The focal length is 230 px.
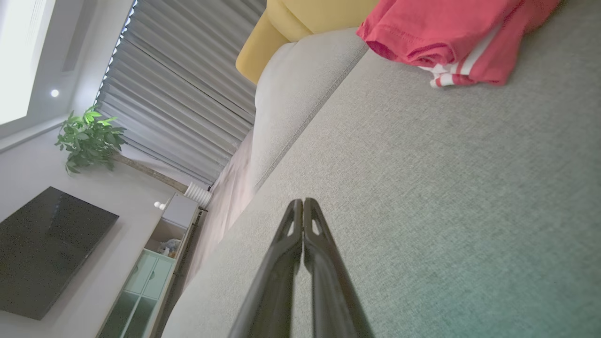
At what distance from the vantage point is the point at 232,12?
2.908 meters

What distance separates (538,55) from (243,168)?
2.627 m

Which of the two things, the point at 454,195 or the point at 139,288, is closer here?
the point at 454,195

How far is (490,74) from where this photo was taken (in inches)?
5.65

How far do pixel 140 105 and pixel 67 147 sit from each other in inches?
42.88

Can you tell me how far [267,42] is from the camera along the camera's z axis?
2.394 metres

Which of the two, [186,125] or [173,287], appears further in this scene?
[186,125]

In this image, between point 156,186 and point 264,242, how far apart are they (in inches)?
143.18

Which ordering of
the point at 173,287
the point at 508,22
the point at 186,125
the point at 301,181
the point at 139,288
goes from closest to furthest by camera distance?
1. the point at 508,22
2. the point at 301,181
3. the point at 139,288
4. the point at 173,287
5. the point at 186,125

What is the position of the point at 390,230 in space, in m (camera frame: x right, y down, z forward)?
(0.062, 0.030, 0.161)

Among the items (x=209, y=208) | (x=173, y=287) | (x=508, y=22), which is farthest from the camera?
(x=209, y=208)

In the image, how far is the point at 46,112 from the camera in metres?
2.810

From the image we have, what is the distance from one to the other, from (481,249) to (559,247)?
0.030 meters

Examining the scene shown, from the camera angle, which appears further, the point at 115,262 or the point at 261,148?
the point at 115,262

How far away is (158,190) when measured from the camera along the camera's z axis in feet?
10.780

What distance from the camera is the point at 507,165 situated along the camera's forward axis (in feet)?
0.402

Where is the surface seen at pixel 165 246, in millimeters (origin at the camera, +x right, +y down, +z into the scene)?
(-1512, 657, 2549)

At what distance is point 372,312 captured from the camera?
0.146 m

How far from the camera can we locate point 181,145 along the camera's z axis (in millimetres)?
3684

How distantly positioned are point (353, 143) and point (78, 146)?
139.29 inches

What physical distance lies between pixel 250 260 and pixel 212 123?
369.0 cm

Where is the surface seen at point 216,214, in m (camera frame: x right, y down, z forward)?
(-0.939, 0.297, 2.574)

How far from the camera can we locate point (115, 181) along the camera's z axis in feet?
9.597
